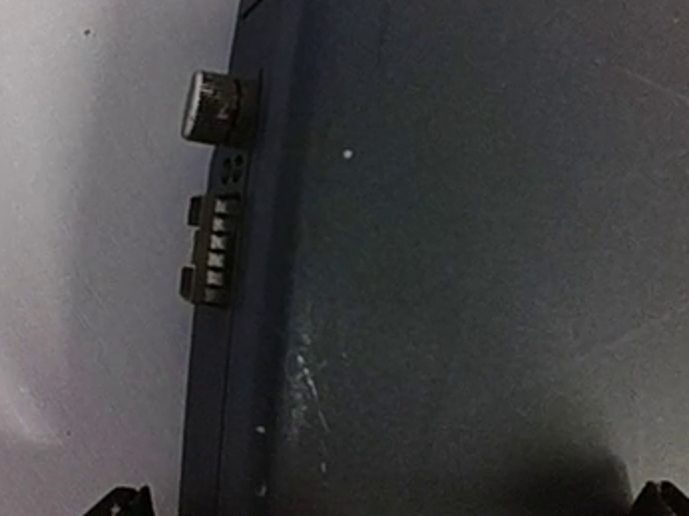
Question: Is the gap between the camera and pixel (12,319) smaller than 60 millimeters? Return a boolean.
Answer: false

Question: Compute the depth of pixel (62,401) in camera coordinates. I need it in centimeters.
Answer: 10.3

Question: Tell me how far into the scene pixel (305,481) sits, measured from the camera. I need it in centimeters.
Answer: 7.5

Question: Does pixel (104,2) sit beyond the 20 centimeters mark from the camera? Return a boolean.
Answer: false

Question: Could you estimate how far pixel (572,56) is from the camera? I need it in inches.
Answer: 3.5

